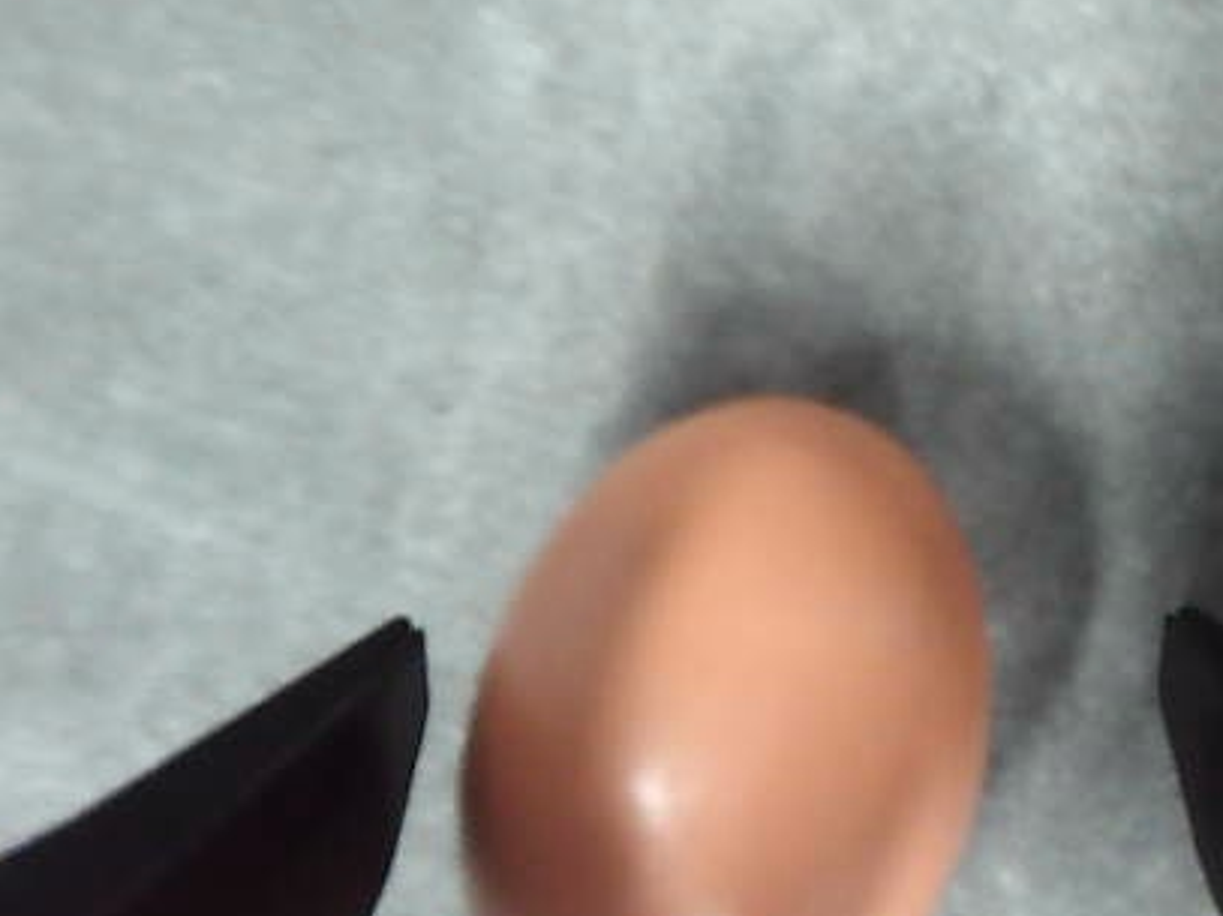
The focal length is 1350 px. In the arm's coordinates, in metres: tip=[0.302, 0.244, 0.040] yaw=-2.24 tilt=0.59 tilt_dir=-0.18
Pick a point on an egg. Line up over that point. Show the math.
Egg: at (722, 764)
Where the gripper would land: (801, 657)
Offset right in the picture ≈ 0.001 m
Offset up in the picture ≈ -0.006 m
Picture right, in the arm's axes = (cos(yaw), sin(yaw)) = (cos(-2.24), sin(-2.24)) = (-0.620, -0.784)
Picture up, in the arm's axes = (-sin(yaw), cos(yaw)) = (0.784, -0.620)
Move = offset right * picture right + offset up * picture up = 0.001 * (-0.620, -0.784) + (-0.006) * (0.784, -0.620) = (-0.005, 0.003) m
Goal = tip + move = (0.302, 0.244) + (-0.005, 0.003) = (0.297, 0.247) m
Distance to move = sqrt((-0.005)^2 + 0.003^2) = 0.006 m
Lined up already (within 0.02 m)? 0.006 < 0.02, so yes
